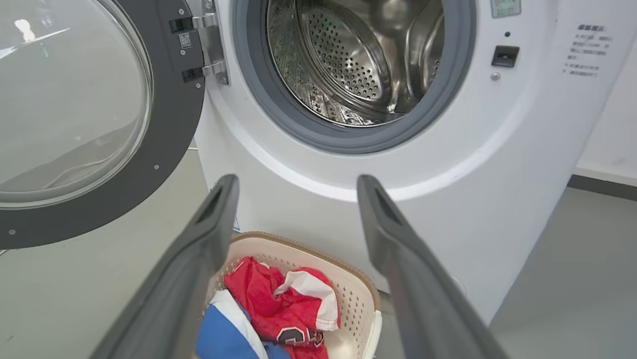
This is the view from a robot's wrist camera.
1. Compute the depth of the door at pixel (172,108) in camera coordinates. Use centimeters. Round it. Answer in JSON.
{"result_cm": 45}
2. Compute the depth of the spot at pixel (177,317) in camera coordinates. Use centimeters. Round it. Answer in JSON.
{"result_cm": 6}
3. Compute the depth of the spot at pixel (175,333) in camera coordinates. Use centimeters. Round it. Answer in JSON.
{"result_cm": 6}
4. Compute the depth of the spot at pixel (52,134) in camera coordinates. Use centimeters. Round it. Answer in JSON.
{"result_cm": 34}
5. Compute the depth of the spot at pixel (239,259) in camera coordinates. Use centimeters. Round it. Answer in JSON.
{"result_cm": 58}
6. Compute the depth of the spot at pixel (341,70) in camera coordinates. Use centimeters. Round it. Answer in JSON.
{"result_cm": 81}
